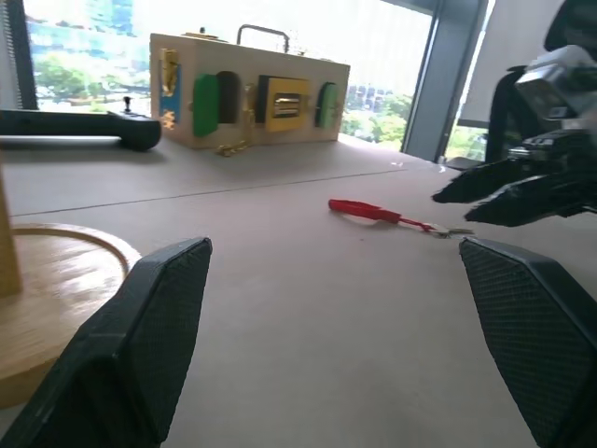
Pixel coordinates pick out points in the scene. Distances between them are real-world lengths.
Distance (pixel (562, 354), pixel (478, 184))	262 millimetres
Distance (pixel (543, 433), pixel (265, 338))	116 millimetres
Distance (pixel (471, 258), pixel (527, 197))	202 millimetres
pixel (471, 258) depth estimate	95 millimetres
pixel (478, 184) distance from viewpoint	298 millimetres
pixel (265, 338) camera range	166 millimetres
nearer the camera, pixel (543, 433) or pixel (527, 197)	pixel (543, 433)
